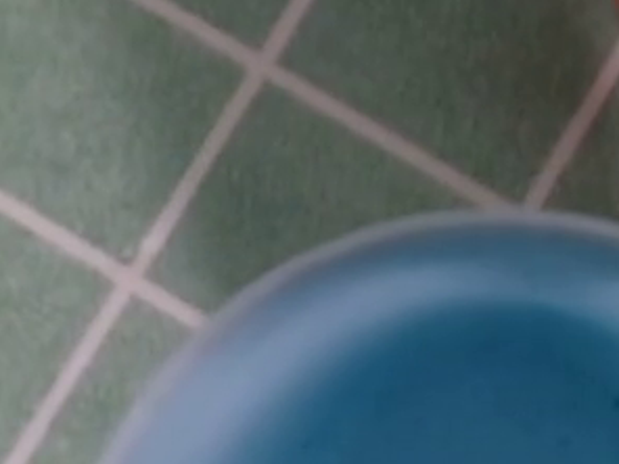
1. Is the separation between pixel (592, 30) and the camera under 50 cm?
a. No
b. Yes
b
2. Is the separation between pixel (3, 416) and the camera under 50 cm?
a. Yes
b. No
a
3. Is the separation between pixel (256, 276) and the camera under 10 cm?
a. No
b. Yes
a
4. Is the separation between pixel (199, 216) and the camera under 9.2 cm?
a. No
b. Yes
a
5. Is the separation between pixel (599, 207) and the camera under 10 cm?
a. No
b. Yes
a
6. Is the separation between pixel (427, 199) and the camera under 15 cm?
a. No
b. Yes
a
